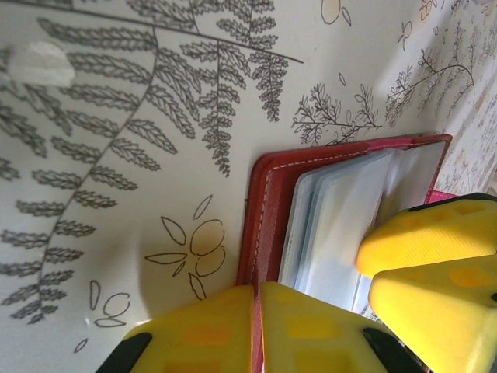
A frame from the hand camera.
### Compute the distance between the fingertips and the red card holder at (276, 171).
4.1 cm

